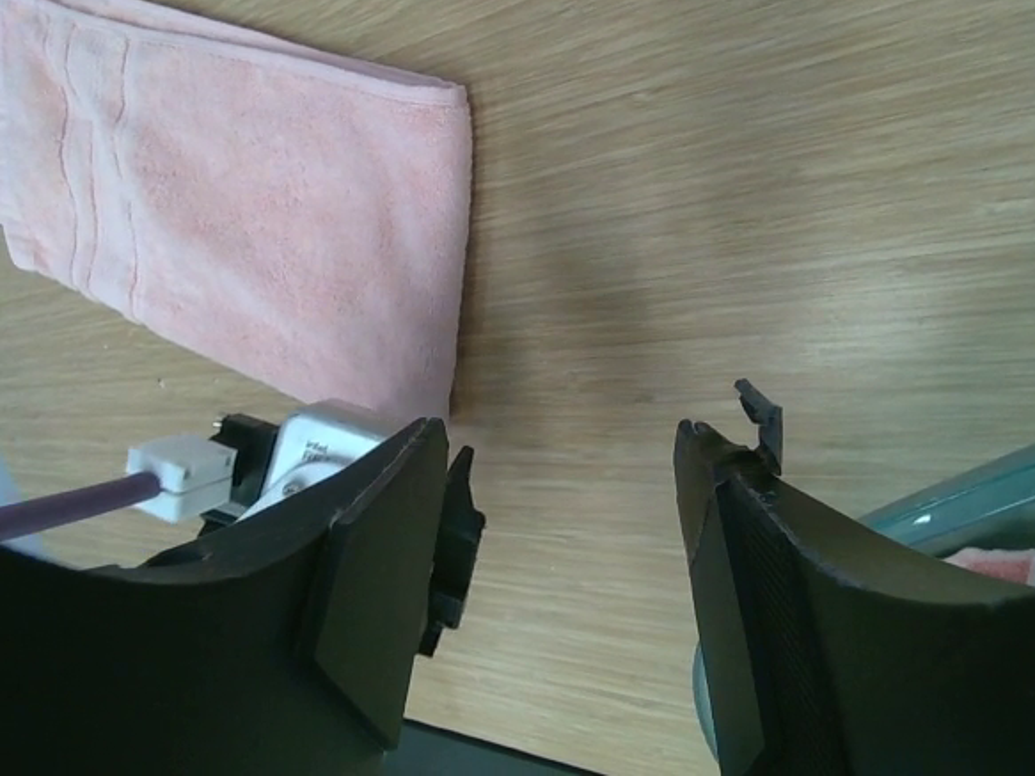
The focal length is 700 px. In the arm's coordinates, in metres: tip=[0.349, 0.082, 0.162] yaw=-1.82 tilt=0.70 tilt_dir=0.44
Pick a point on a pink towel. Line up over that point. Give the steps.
Pink towel: pixel (251, 190)
Going straight down, the gripper lands at: (745, 280)
Offset right in the picture ≈ -0.254 m
Offset up in the picture ≈ 0.021 m
Picture right, in the arm's axes = (cos(yaw), sin(yaw)) = (cos(-1.82), sin(-1.82)) = (-0.247, -0.969)
Picture up, in the arm's axes = (-sin(yaw), cos(yaw)) = (0.969, -0.247)
Move = offset right · picture right + offset up · picture up = -0.254 · (-0.247, -0.969) + 0.021 · (0.969, -0.247) = (0.083, 0.241) m
Target = tip + move = (0.349, 0.082) + (0.083, 0.241) = (0.432, 0.323) m
Length of the move = √(0.083² + 0.241²) = 0.255 m
Already lined up (within 0.02 m)? 0.255 ≥ 0.02, so no
